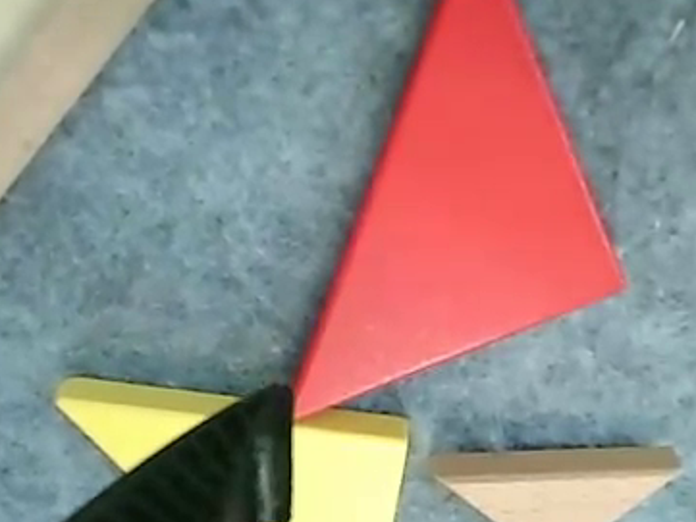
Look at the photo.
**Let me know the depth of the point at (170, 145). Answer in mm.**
155mm

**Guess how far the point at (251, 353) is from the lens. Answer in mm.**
171mm

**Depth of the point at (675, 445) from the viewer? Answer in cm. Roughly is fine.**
18cm

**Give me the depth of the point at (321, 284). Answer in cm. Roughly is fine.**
16cm

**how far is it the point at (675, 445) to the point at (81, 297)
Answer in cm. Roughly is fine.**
12cm

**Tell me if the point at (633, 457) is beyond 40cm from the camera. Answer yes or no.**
no

